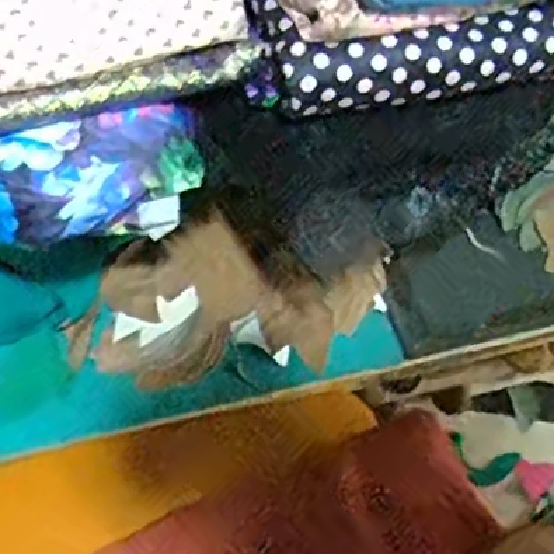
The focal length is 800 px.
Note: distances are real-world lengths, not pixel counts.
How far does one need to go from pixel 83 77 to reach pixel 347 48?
0.567 feet

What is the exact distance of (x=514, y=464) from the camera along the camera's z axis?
1318 millimetres

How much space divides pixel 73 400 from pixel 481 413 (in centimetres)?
78.3

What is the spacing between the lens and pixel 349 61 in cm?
50.4

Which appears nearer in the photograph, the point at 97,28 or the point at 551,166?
the point at 97,28

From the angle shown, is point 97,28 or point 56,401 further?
point 56,401

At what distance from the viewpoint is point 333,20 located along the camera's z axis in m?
0.476

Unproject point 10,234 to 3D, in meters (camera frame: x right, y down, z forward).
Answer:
(-0.183, -0.030, 0.547)

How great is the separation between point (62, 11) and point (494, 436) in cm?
105.5

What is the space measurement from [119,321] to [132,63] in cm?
30.7

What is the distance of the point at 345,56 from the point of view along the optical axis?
0.504 metres

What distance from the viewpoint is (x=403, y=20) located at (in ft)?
1.636

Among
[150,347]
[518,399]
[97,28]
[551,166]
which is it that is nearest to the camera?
[97,28]

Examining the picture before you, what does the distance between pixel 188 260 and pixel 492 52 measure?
0.392m

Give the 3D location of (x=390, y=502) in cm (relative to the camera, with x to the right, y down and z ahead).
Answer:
(7.1, 13.9, 51.0)

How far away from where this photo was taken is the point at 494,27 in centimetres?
52.6

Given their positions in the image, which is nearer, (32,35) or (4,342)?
(32,35)

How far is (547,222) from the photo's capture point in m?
0.815

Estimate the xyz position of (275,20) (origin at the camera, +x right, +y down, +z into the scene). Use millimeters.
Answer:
(-1, -171, 519)

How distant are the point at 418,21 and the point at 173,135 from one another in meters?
0.184

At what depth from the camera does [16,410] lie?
77.2cm

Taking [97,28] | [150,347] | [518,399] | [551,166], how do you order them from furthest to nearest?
1. [518,399]
2. [551,166]
3. [150,347]
4. [97,28]

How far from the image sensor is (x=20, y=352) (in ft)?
2.543
